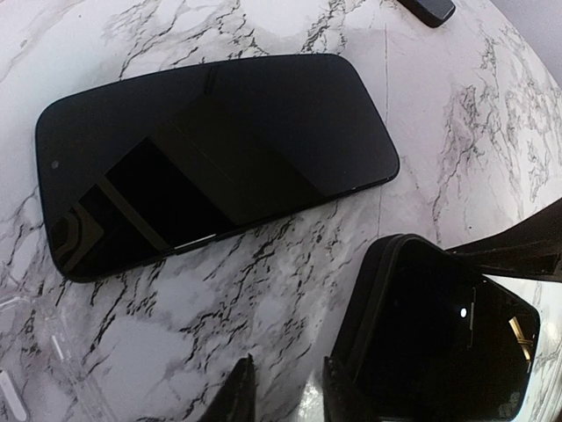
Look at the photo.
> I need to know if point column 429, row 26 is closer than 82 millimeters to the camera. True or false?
false
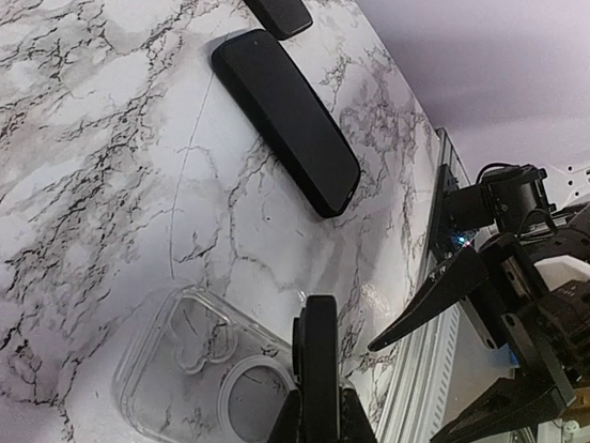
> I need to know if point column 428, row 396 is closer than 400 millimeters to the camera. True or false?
true
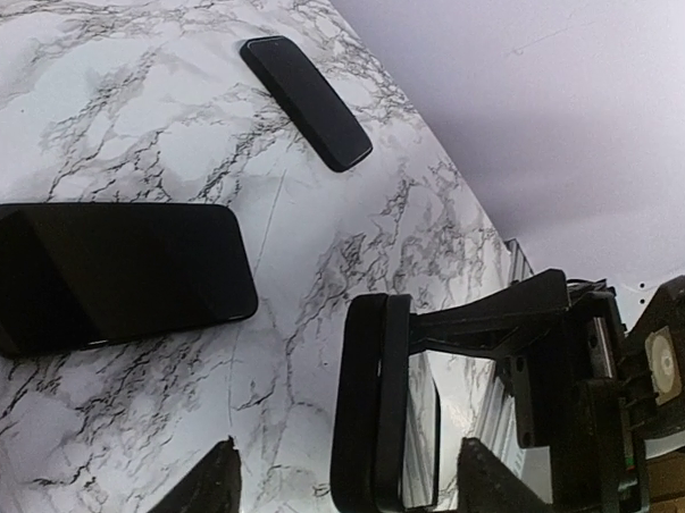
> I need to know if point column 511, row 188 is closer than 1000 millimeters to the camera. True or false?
true
